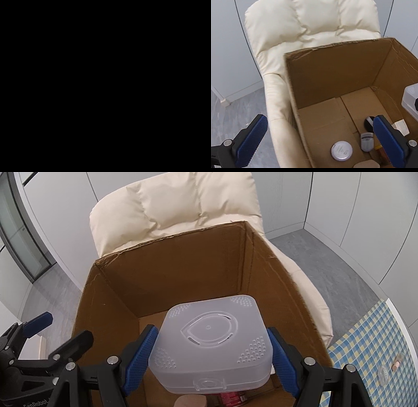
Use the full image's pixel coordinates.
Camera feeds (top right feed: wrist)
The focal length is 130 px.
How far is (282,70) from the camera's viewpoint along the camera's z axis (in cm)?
36.7

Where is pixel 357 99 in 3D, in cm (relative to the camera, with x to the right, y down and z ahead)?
(14.6, 5.4, 40.7)

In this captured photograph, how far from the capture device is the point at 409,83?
0.27m

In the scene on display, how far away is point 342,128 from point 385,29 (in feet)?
4.91

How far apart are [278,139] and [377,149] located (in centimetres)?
26.5

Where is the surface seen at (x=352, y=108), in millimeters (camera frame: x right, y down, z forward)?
(119, 80, 387)

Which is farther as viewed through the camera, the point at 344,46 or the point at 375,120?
the point at 344,46

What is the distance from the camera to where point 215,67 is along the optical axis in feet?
2.09

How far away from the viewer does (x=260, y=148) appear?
0.69 meters

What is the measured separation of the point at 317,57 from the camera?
0.820ft

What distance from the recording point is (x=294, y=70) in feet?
0.83

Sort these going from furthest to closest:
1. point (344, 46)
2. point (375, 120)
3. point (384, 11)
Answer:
point (384, 11)
point (344, 46)
point (375, 120)

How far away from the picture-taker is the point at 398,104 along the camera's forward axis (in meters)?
0.33

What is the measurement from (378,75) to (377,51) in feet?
0.38

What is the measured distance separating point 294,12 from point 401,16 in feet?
4.33

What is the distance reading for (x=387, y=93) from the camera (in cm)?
36.9

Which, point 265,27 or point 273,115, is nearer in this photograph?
point 273,115
